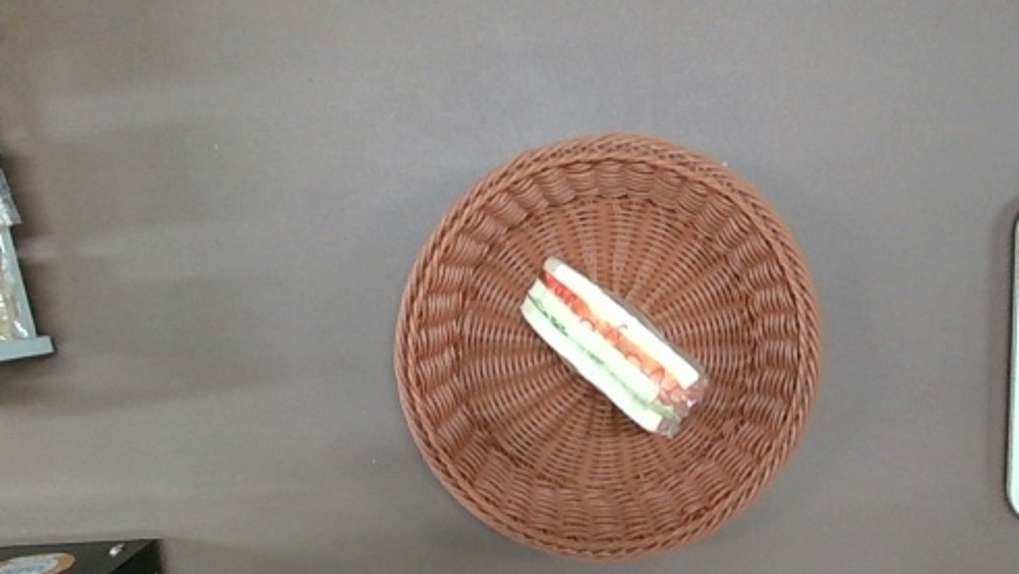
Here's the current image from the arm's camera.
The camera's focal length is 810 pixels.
Input: 10 cm wide hole, the basket pass or not
Output: No
Input: Along the viewing direction, how far away is the basket, in centimeters?
Output: 58.2 cm
